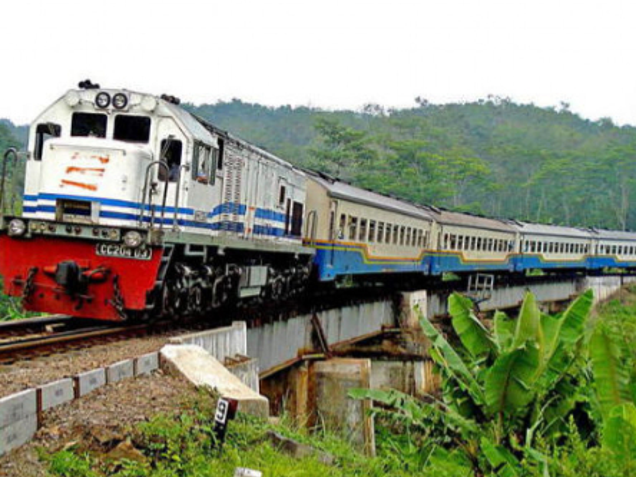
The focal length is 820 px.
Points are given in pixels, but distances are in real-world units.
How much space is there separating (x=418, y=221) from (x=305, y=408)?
35.9 ft

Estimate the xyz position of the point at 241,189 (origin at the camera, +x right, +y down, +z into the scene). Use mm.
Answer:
(-1430, -909, 15206)

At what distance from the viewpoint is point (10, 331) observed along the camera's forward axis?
11.6m

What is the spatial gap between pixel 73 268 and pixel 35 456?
5451mm

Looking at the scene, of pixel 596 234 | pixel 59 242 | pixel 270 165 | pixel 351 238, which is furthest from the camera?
pixel 596 234

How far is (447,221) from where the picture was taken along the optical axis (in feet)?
103

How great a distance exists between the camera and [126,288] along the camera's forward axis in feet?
37.2

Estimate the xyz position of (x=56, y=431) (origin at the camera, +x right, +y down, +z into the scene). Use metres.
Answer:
(-2.08, 1.54, 6.49)

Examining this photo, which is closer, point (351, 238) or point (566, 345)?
point (566, 345)

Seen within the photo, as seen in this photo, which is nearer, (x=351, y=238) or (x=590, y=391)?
(x=590, y=391)

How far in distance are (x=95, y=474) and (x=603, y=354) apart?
23.2 ft

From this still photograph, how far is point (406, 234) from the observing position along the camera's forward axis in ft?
88.0

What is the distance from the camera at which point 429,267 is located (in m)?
29.9

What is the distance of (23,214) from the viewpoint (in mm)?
12247

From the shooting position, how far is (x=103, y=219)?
1176 cm

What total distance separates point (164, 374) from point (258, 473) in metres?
4.08

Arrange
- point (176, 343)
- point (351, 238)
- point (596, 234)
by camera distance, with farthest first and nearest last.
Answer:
point (596, 234)
point (351, 238)
point (176, 343)

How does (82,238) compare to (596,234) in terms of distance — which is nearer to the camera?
(82,238)

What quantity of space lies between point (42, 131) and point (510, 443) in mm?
8242

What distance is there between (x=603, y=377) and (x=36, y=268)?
25.9 feet

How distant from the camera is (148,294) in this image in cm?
1150

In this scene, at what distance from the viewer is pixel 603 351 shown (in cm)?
1058

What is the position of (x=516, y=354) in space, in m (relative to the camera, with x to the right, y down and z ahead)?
(2.38, 1.39, 9.81)
